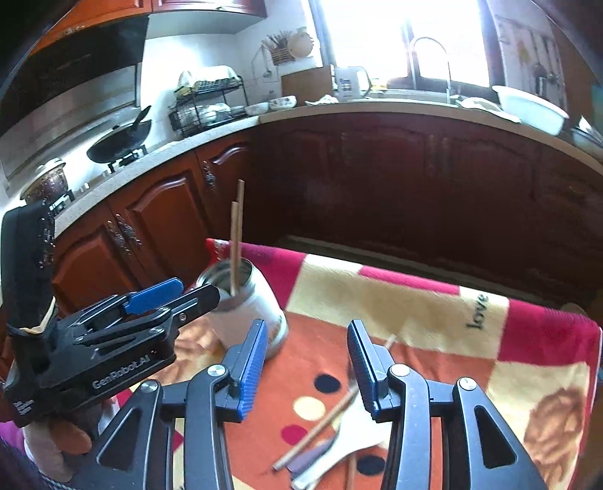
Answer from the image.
(1) I want to know how far point (286,315) is from the camera. Answer in inches.
Solution: 14.8
(2) Point (423,180) is how far from the camera, in inches?
Solution: 30.8
(3) Is point (458,345) in front of point (404,163), as seen from the camera? (yes/no)
Solution: Yes.
(4) Let me know the depth of point (228,365). Answer in inches.
Solution: 3.3
